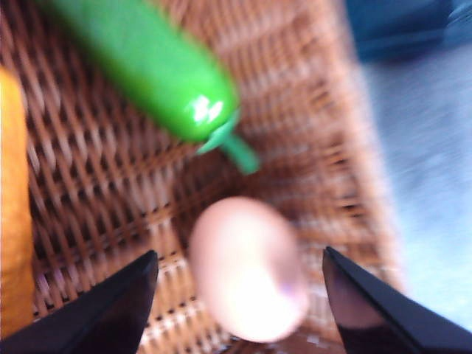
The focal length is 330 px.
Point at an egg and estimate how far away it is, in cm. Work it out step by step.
Position in the image: (250, 268)
Endpoints: (195, 282), (302, 258)
Span in the image = sqrt((302 - 195)**2 + (282 - 258)**2) = 110 px
Physical span ~ 4.1 cm
Depth = focal length * physical span / span in the image = 330 * 4.1 / 110 = 12.3 cm
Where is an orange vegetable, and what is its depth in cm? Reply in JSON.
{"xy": [13, 222], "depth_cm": 8.5}
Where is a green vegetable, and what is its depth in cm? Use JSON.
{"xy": [151, 70], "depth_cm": 10.7}
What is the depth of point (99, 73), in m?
0.13
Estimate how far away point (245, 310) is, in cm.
11.8
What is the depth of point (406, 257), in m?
0.22
